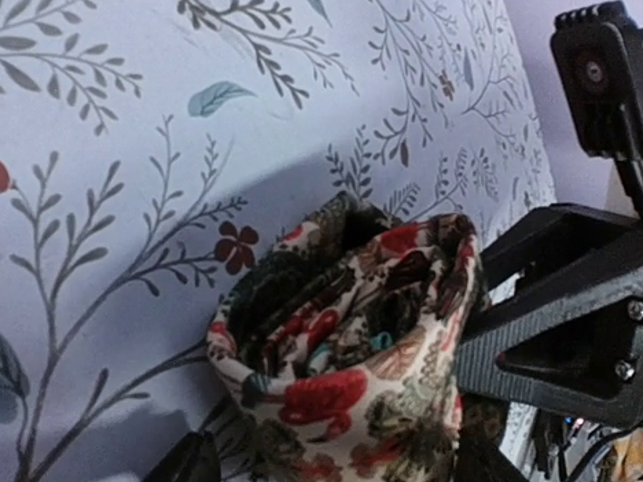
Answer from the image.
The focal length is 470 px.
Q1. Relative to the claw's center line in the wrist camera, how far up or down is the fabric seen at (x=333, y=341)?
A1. 1.8 cm up

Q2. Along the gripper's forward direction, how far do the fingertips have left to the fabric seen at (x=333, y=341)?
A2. About 1.9 cm

